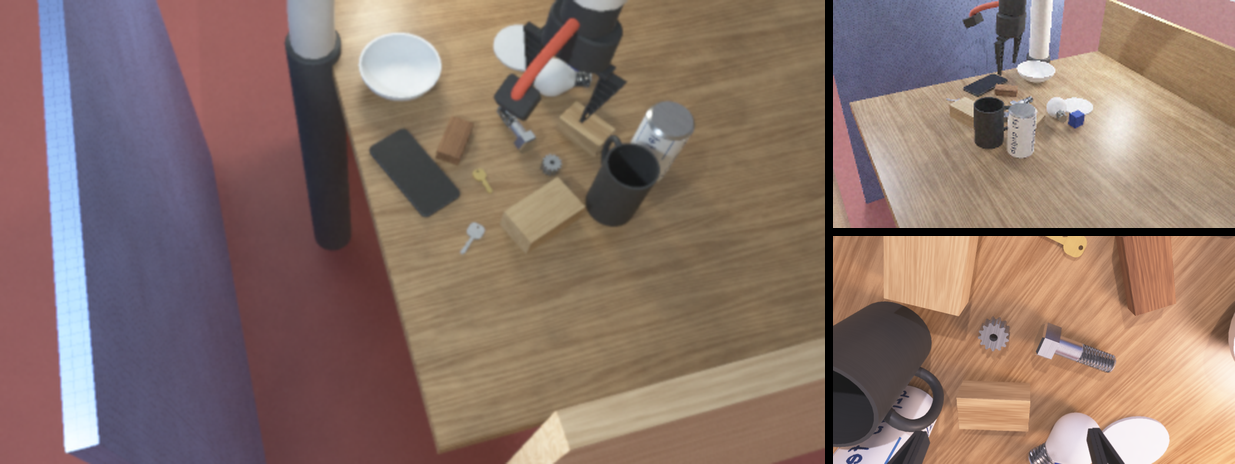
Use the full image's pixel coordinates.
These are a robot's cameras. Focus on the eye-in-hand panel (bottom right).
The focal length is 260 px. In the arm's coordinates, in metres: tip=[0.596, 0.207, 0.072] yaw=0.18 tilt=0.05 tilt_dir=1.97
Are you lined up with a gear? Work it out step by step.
Gear: pixel (996, 329)
Spot straight below the gripper: (1019, 323)
Offset right in the image ≈ -0.020 m
Offset up in the image ≈ 0.002 m
Image right, in the arm's axes = (cos(yaw), sin(yaw)) = (cos(0.18), sin(0.18)) = (0.984, 0.179)
Image up, in the arm's axes = (-sin(yaw), cos(yaw)) = (-0.179, 0.984)
Move = offset right × image right + offset up × image up = -0.020 × (0.984, 0.179) + 0.002 × (-0.179, 0.984) = (-0.020, -0.002) m
Target = tip + move = (0.596, 0.207) + (-0.020, -0.002) = (0.576, 0.205) m
Distance to move = √((-0.020)² + (-0.002)²) = 0.02010 m
Lined up (within 0.02 m)? 0.02010 ≥ 0.02, so no
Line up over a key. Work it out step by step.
Key: pixel (1071, 244)
Spot straight below the gripper: (1019, 323)
Offset right in the image ≈ 0.047 m
Offset up in the image ≈ 0.074 m
Image right, in the arm's axes = (cos(yaw), sin(yaw)) = (cos(0.18), sin(0.18)) = (0.984, 0.179)
Image up, in the arm's axes = (-sin(yaw), cos(yaw)) = (-0.179, 0.984)
Move = offset right × image right + offset up × image up = 0.047 × (0.984, 0.179) + 0.074 × (-0.179, 0.984) = (0.033, 0.081) m
Target = tip + move = (0.596, 0.207) + (0.033, 0.081) = (0.629, 0.288) m
Distance to move = √(0.033² + 0.081²) = 0.087 m
Lined up before moving (within 0.02 m)? 0.087 ≥ 0.02, so no
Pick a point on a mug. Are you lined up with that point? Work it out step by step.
Mug: pixel (879, 370)
Spot straight below the gripper: (1019, 323)
Offset right in the image ≈ -0.092 m
Offset up in the image ≈ 0.002 m
Image right, in the arm's axes = (cos(yaw), sin(yaw)) = (cos(0.18), sin(0.18)) = (0.984, 0.179)
Image up, in the arm's axes = (-sin(yaw), cos(yaw)) = (-0.179, 0.984)
Move = offset right × image right + offset up × image up = -0.092 × (0.984, 0.179) + 0.002 × (-0.179, 0.984) = (-0.091, -0.014) m
Target = tip + move = (0.596, 0.207) + (-0.091, -0.014) = (0.505, 0.193) m
Distance to move = √((-0.091)² + (-0.014)²) = 0.092 m
Lined up (within 0.02 m)? 0.092 ≥ 0.02, so no
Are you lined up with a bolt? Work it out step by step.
Bolt: pixel (1071, 350)
Spot straight below the gripper: (1019, 323)
Offset right in the image ≈ 0.049 m
Offset up in the image ≈ -0.016 m
Image right, in the arm's axes = (cos(yaw), sin(yaw)) = (cos(0.18), sin(0.18)) = (0.984, 0.179)
Image up, in the arm's axes = (-sin(yaw), cos(yaw)) = (-0.179, 0.984)
Move = offset right × image right + offset up × image up = 0.049 × (0.984, 0.179) + (-0.016) × (-0.179, 0.984) = (0.051, -0.007) m
Target = tip + move = (0.596, 0.207) + (0.051, -0.007) = (0.647, 0.200) m
Distance to move = √(0.051² + (-0.007)²) = 0.051 m
Lined up (within 0.02 m)? 0.051 ≥ 0.02, so no
